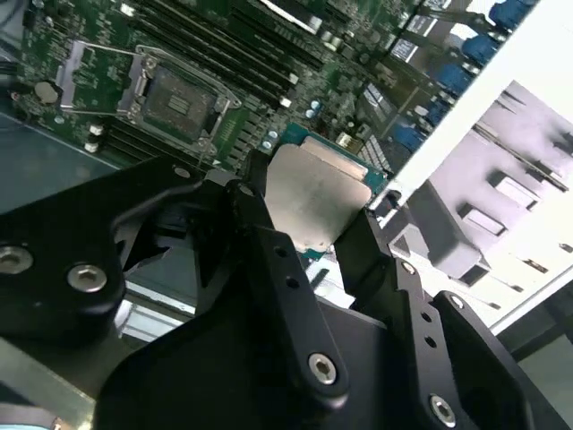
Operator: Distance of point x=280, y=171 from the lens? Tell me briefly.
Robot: 136 millimeters or so.
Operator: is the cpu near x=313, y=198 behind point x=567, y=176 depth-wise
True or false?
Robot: False
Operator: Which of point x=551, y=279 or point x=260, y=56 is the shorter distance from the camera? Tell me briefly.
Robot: Looks like point x=260, y=56.
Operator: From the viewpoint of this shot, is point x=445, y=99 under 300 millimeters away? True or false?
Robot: True
